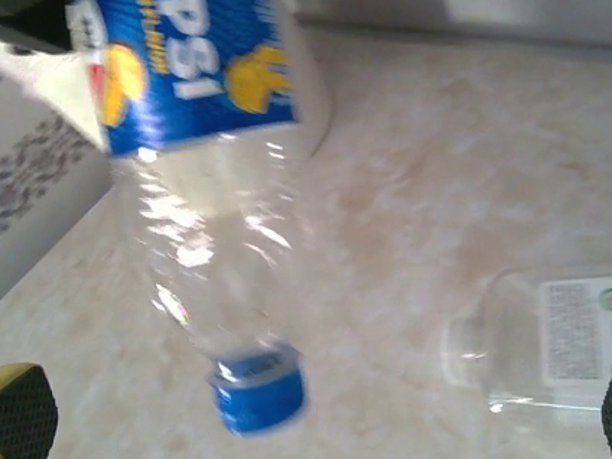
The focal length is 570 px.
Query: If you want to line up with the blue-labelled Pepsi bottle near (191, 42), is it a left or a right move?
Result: left
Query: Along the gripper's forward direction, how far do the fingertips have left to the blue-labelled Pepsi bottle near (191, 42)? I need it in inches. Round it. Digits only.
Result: 4
